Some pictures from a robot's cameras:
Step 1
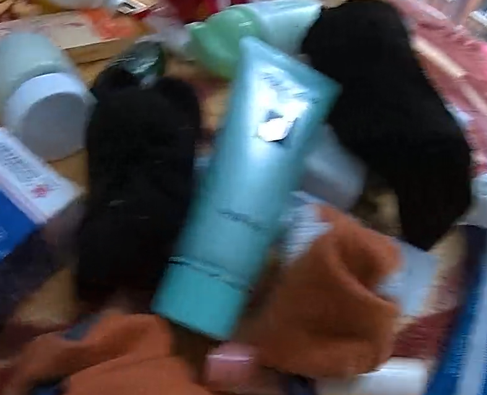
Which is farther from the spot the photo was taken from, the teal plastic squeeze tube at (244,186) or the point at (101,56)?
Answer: The point at (101,56).
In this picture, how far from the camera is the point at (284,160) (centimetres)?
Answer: 13.5 centimeters.
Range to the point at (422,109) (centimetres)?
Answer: 13.3 centimeters.
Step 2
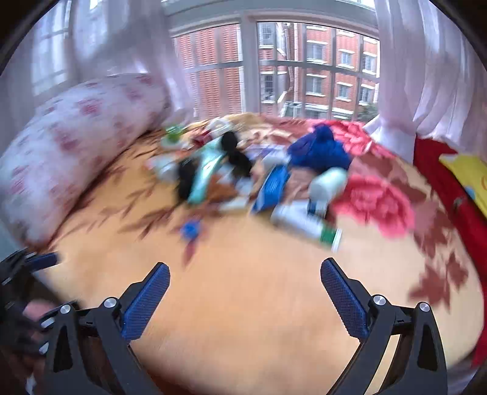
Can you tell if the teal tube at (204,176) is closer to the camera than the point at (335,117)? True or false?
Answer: True.
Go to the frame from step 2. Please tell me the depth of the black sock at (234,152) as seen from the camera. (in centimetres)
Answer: 33.5 centimeters.
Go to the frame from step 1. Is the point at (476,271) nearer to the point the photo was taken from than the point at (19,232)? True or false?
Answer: False.
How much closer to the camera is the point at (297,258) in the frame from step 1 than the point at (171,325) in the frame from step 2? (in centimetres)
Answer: 4.3 centimeters.
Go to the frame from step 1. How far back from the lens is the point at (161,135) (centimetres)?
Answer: 12.0 centimeters.
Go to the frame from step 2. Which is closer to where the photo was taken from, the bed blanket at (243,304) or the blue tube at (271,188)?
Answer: The bed blanket.
